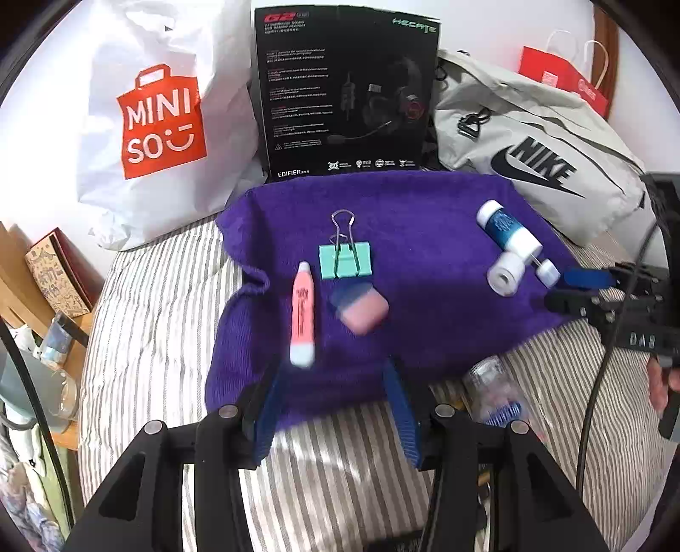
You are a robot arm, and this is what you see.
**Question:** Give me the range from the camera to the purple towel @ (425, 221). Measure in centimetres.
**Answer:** Roughly 26.2 centimetres from the viewpoint.

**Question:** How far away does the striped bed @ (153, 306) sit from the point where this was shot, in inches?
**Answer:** Roughly 8.1 inches from the viewpoint.

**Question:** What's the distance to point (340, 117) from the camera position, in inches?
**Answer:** Point (340, 117) sits about 10.0 inches away.

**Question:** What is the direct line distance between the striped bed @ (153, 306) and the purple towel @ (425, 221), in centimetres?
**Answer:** 29.0 centimetres or so.

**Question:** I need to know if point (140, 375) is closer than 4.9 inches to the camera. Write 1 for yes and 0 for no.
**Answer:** 0

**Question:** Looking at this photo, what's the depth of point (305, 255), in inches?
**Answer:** 9.1 inches or so.

